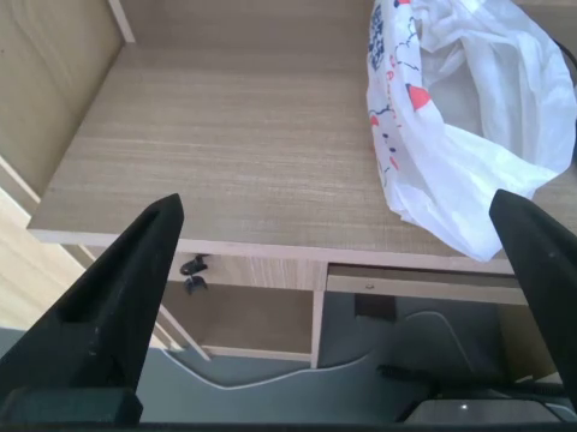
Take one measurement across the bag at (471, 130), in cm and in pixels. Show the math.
Physical span ≈ 19.0 cm
Edges: (372, 130), (573, 130)
Span in the image = 573 - 372 = 201 px
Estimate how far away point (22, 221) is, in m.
0.476
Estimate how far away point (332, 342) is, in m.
1.032
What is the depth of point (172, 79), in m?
0.531
